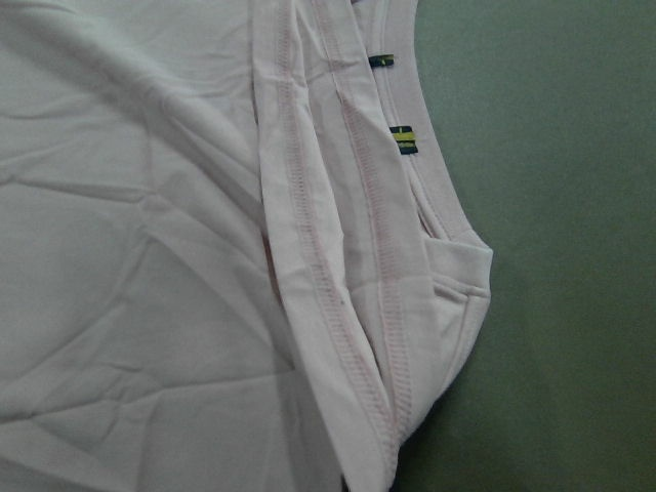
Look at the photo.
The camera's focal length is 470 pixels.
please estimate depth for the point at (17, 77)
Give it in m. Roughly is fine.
0.25
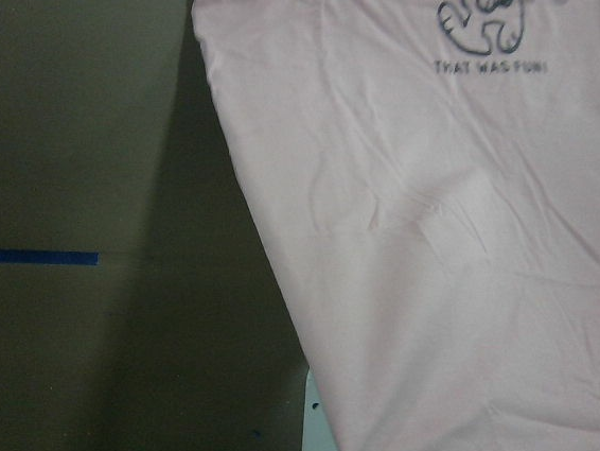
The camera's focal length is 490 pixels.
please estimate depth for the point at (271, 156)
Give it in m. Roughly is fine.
0.34
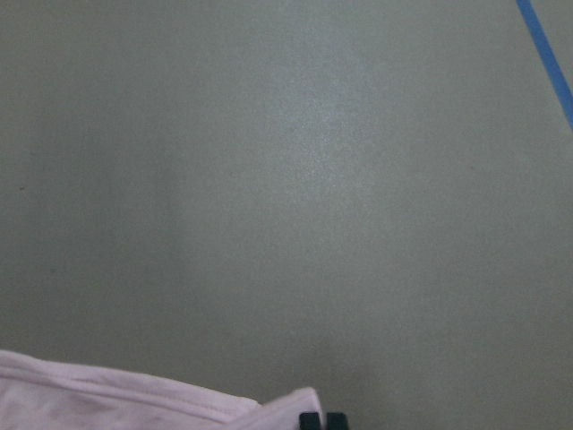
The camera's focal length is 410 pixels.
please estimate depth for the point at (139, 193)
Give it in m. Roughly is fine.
0.23
